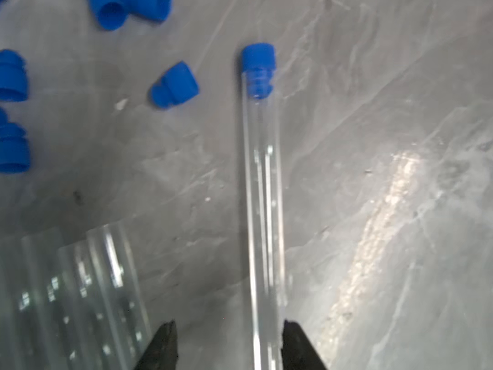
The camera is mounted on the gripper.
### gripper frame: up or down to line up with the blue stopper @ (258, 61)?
up

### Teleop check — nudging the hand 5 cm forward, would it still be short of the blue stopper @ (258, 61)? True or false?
true

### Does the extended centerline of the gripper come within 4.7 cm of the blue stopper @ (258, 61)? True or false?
false

